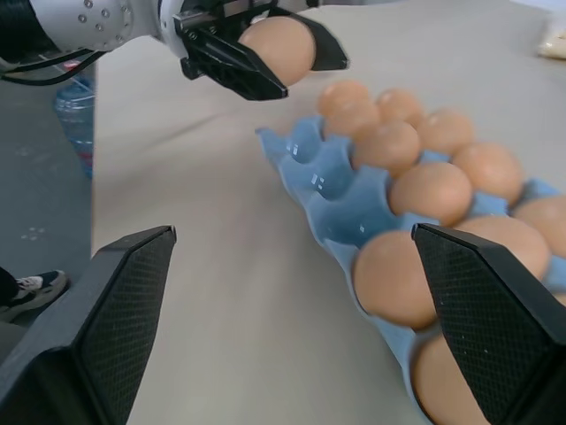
**Question:** Which one is more in the foreground, pixel (103,233) or pixel (212,336)?
**Answer:** Pixel (212,336).

**Question:** Let me know the depth of pixel (111,302).
**Answer:** 6 cm.

**Question:** Along the viewing direction, how far away is pixel (42,63)?
**Answer:** 28 cm.

**Question:** Pixel (223,32) and pixel (444,241): which one is nearer to the camera?
**Answer:** Pixel (444,241).

